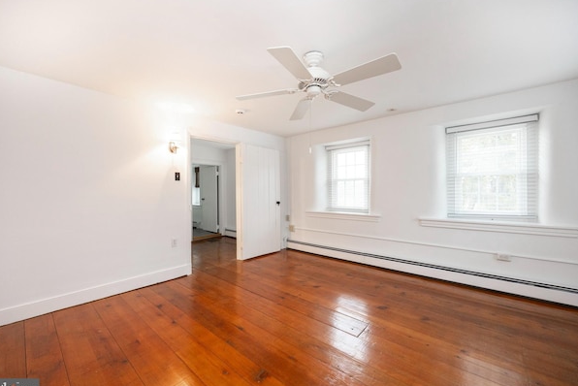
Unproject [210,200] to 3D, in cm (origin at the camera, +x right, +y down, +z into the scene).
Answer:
(-231, 21, 695)

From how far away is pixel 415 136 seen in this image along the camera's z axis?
3.58m

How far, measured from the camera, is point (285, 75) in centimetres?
234

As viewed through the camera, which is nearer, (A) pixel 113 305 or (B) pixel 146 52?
(B) pixel 146 52

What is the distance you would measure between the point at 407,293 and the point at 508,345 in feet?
3.33

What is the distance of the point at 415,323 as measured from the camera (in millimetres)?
2238

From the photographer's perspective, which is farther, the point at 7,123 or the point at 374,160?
the point at 374,160

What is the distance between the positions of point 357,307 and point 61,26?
3427 mm

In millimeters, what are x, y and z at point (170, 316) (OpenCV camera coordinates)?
(-1184, 1225, 2333)

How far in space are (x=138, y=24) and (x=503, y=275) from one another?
4417mm

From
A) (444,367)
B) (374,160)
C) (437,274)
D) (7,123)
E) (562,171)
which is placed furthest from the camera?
(374,160)

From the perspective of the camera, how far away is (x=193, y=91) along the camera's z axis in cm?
271

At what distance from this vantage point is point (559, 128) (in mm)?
2692

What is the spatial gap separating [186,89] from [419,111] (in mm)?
3165

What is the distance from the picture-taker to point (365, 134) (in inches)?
161

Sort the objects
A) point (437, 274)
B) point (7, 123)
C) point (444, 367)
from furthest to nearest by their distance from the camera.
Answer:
point (437, 274)
point (7, 123)
point (444, 367)

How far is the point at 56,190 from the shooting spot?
95.5 inches

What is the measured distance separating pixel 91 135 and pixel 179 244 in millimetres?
1730

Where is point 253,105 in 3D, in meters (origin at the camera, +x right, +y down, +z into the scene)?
(-0.48, -1.16, 3.15)

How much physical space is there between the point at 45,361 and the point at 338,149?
4.58 metres

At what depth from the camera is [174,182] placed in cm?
336

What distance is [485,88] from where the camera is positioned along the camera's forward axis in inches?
111

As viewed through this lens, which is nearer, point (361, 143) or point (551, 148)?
point (551, 148)
